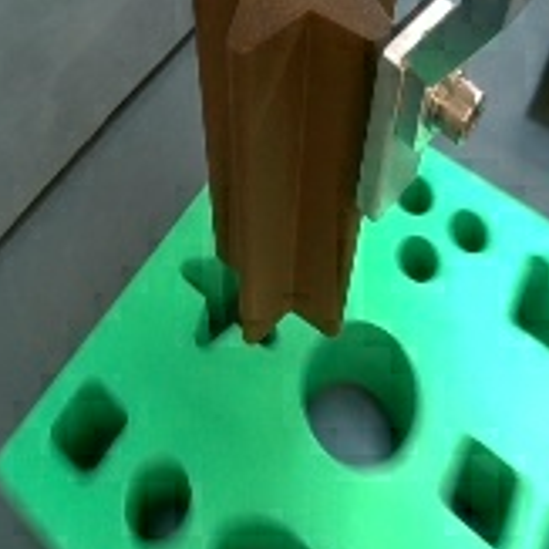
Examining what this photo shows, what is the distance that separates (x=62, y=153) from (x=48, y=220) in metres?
0.037

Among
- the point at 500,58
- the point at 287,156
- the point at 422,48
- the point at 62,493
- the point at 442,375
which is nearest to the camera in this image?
the point at 422,48

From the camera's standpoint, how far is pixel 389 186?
0.120 m

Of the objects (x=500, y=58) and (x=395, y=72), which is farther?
(x=500, y=58)

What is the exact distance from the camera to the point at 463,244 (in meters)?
0.290

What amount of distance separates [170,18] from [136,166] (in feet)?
0.344

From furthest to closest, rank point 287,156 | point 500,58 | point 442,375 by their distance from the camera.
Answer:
point 500,58 > point 442,375 > point 287,156

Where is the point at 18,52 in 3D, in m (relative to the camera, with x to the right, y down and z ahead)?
(-0.163, -0.106, 0.325)

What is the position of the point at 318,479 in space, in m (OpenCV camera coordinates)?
(0.018, 0.062, 0.220)

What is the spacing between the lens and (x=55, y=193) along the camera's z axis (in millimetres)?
341

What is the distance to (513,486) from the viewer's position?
8.86 inches

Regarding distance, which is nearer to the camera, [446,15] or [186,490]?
[446,15]

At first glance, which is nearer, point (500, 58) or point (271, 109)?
point (271, 109)

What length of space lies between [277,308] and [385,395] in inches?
4.72

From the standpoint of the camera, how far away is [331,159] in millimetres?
127

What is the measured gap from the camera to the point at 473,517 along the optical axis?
0.249 m

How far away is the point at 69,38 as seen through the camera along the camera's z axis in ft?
1.135

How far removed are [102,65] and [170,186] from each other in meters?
0.086

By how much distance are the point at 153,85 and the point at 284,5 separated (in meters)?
0.299

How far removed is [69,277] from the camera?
0.315 metres

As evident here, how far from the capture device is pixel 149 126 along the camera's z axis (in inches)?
14.54

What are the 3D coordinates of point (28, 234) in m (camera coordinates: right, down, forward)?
(-0.154, -0.019, 0.328)

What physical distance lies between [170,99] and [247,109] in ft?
0.949
